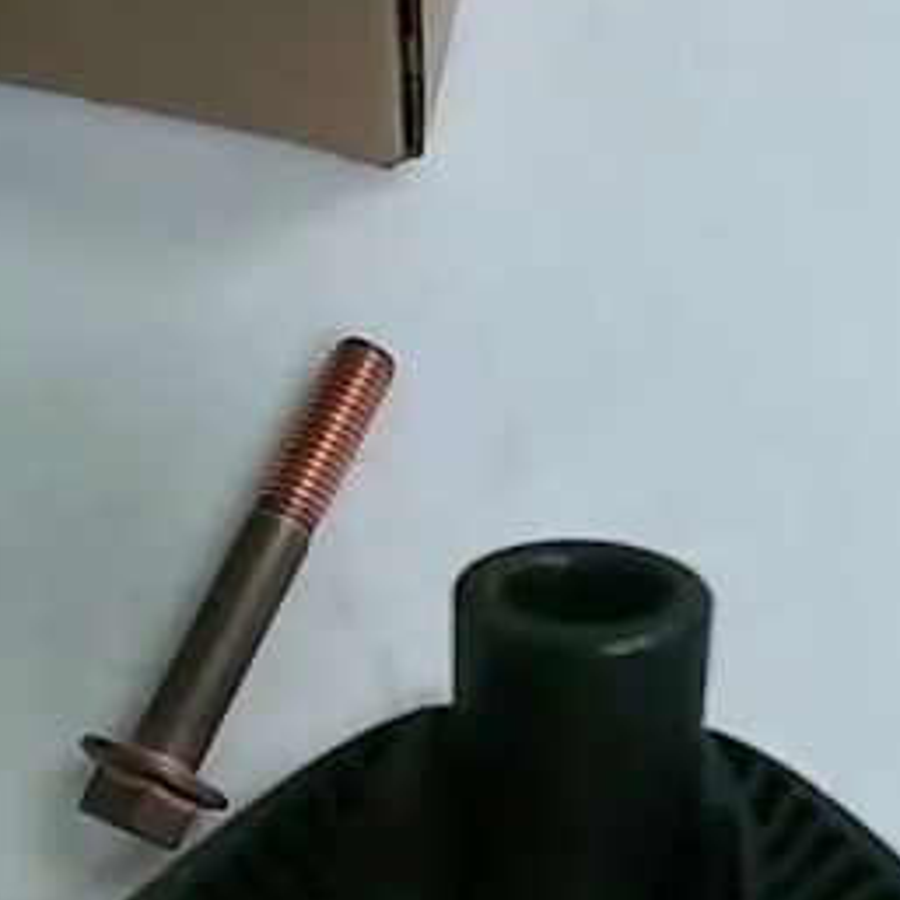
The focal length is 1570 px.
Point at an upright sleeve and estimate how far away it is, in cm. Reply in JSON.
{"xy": [586, 639], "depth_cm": 11.9}
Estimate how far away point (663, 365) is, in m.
0.236
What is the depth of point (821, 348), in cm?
23.9
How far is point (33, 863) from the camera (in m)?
0.213
